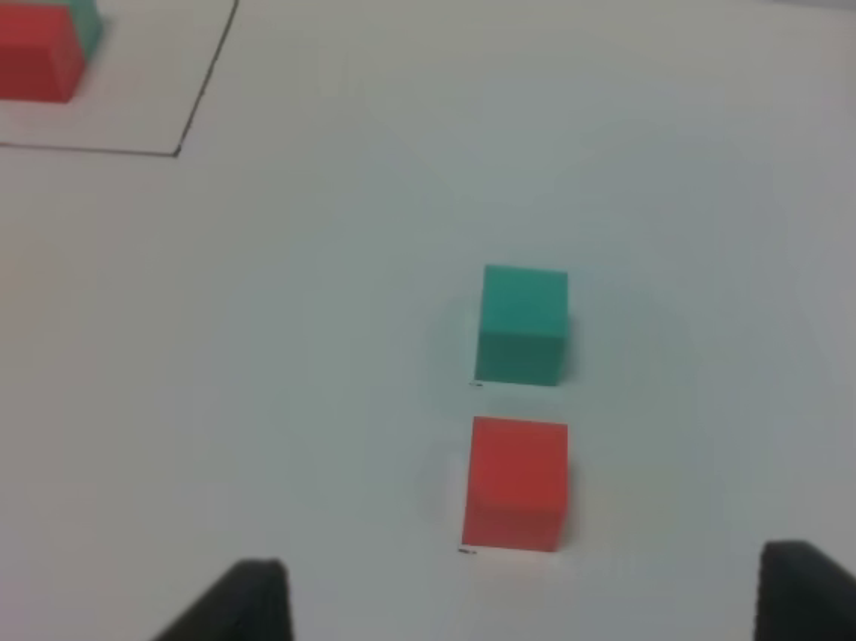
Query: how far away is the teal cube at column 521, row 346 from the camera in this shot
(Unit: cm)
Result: 41.9 cm
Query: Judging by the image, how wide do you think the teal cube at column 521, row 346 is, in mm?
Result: 39 mm
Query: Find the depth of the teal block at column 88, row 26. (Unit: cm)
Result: 56.9 cm
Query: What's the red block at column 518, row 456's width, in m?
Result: 0.039 m
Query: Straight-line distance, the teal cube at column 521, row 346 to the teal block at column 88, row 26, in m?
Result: 0.363 m
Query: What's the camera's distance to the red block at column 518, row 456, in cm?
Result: 37.3 cm
